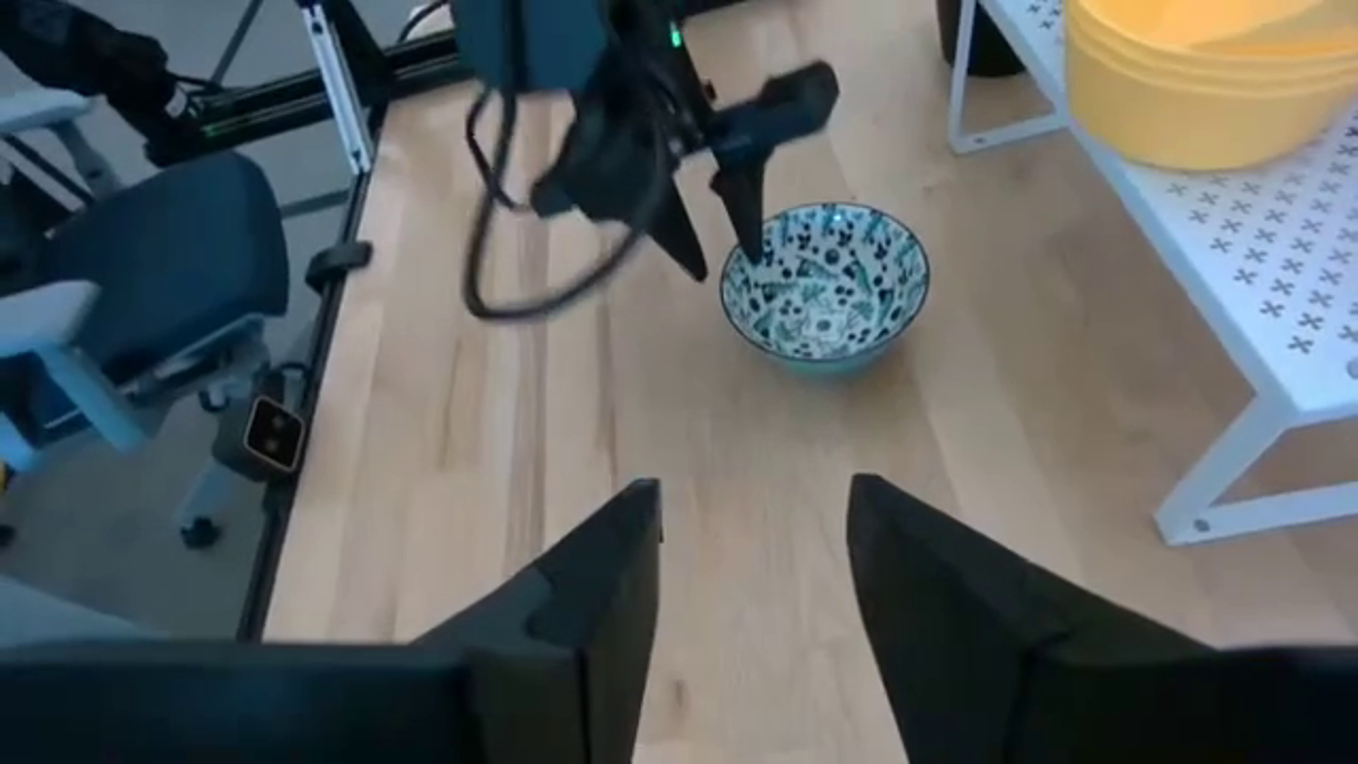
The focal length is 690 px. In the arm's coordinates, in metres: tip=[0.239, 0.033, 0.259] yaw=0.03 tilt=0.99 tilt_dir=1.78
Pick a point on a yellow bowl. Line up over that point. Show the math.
Yellow bowl: at (1176, 126)
Spot straight below the gripper: (856, 740)
Gap right in the picture ~ 0.154 m
Gap up in the picture ~ 0.180 m
Picture right, in the arm's axes = (cos(yaw), sin(yaw)) = (cos(0.03), sin(0.03)) = (1.000, 0.030)
Picture up, in the arm's axes = (-sin(yaw), cos(yaw)) = (-0.030, 1.000)
Move = gap right * picture right + gap up * picture up = 0.154 * (1.000, 0.030) + 0.180 * (-0.030, 1.000) = (0.149, 0.185) m
Goal = tip + move = (0.239, 0.033) + (0.149, 0.185) = (0.388, 0.218) m
Distance to move = sqrt(0.149**2 + 0.185**2) = 0.238 m
Lined up already (within 0.02 m)? 0.238 >= 0.02, so no
